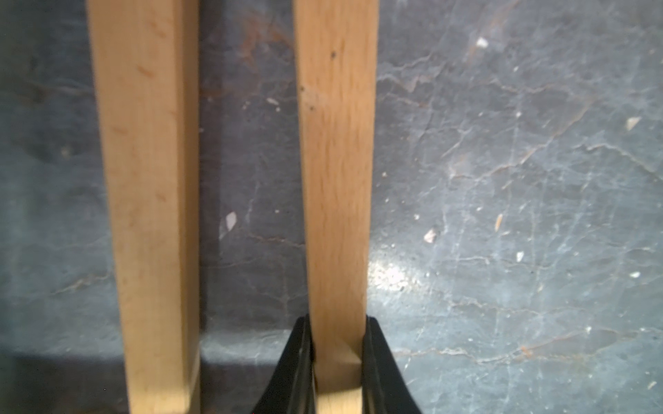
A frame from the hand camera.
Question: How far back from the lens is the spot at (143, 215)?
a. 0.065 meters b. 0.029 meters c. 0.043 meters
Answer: a

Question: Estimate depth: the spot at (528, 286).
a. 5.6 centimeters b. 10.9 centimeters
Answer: b

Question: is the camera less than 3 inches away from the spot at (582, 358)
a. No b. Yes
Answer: a

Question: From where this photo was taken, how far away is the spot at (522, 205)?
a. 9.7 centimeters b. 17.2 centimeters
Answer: a

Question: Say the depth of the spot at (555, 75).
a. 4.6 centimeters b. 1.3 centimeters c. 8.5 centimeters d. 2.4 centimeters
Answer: c

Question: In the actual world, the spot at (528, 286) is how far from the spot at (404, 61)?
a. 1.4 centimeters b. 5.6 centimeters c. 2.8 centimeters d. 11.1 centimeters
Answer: d

